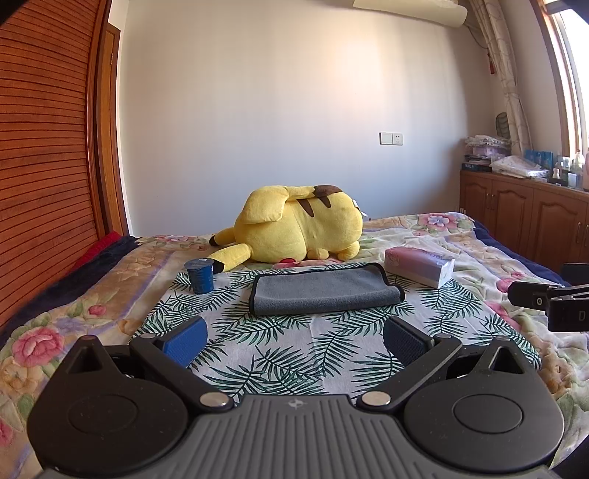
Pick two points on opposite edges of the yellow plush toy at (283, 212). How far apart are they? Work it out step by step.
Physical size ≈ 21.3 cm
Edge pixels: (281, 186), (287, 258)
Size in the image = √((287 − 281)² + (258 − 186)²) = 72 px
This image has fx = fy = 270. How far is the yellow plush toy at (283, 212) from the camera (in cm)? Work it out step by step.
Distance = focal length × physical size / size in the image = 270 × 21.3 / 72 = 79.9 cm
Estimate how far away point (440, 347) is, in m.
0.081
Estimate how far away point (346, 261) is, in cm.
81.1
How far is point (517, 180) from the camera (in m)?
1.148
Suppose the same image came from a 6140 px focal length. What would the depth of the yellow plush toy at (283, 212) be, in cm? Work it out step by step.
Distance = focal length × physical size / size in the image = 6140 × 21.3 / 72 = 1816.4 cm
